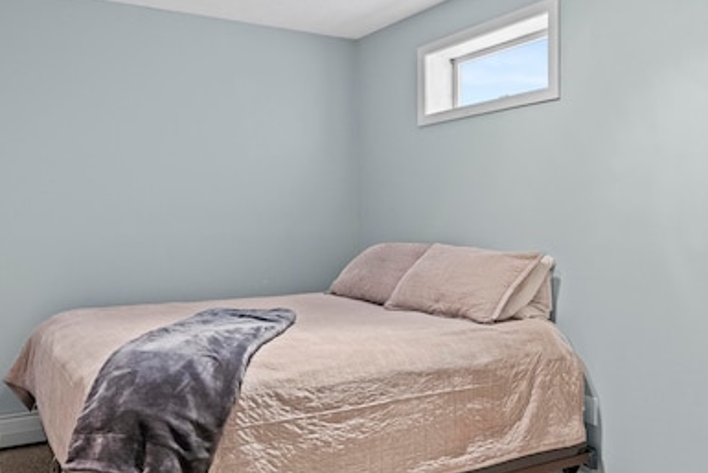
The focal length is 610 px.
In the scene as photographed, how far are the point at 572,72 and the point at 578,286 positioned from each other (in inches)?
38.9

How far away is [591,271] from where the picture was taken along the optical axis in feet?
9.71

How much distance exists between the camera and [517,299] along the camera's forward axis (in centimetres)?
298

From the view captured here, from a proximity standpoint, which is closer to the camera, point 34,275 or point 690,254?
point 690,254

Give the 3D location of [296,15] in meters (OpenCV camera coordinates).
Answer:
(-0.37, -1.40, 3.81)

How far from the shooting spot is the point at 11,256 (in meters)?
3.12

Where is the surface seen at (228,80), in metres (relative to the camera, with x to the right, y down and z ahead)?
(-0.81, -1.01, 3.84)

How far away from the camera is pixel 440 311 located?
10.1 feet

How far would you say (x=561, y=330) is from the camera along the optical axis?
3.08 metres

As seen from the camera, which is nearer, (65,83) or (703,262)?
(703,262)

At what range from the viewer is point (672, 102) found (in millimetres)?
2657

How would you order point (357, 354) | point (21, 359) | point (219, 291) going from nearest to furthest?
1. point (357, 354)
2. point (21, 359)
3. point (219, 291)

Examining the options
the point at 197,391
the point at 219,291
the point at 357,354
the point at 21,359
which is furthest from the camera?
the point at 219,291

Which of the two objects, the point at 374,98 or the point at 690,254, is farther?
the point at 374,98

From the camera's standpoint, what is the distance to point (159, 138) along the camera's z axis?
141 inches

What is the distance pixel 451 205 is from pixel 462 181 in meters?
0.16

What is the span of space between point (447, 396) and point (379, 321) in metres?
0.53

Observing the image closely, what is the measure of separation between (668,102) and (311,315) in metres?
1.77

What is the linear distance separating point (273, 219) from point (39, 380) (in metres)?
1.89

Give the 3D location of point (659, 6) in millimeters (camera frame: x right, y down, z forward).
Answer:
(1228, -945, 2679)

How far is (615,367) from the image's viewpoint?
2.89 m

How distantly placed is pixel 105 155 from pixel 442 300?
2.04m

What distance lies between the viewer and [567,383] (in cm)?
285
